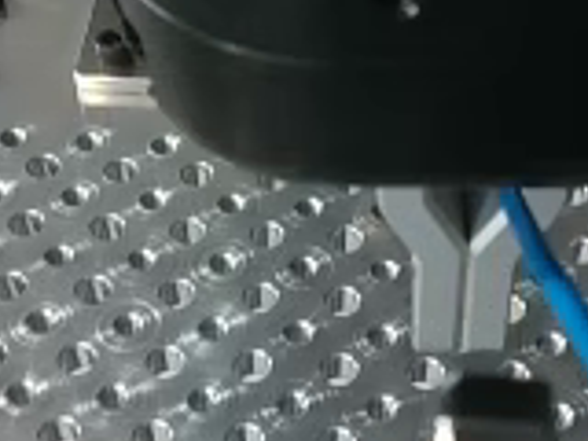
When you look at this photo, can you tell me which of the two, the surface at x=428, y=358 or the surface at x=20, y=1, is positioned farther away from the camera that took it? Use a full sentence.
Comparing the surface at x=428, y=358 with the surface at x=20, y=1, the object at greater depth is the surface at x=20, y=1.
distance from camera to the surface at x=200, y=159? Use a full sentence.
The picture puts the surface at x=200, y=159 at a depth of 30.1 cm.
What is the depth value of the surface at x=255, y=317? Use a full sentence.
The distance from the camera to the surface at x=255, y=317 is 26.6 cm.
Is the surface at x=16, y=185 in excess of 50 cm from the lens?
no
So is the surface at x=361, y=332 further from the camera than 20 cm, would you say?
yes
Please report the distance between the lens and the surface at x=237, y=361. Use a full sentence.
As far as I can tell, the surface at x=237, y=361 is 25.9 cm from the camera.
